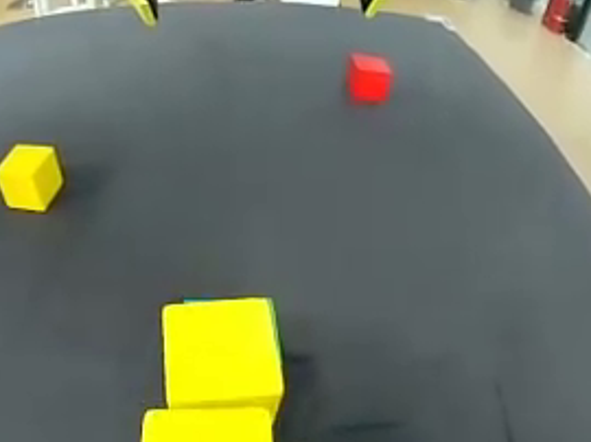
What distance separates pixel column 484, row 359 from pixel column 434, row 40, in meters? 0.441
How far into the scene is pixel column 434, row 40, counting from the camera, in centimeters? 54.1
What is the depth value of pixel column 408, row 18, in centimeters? 58.4
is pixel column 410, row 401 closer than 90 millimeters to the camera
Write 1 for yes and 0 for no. 0
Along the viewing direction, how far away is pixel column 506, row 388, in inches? 8.6
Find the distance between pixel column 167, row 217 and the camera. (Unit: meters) 0.270
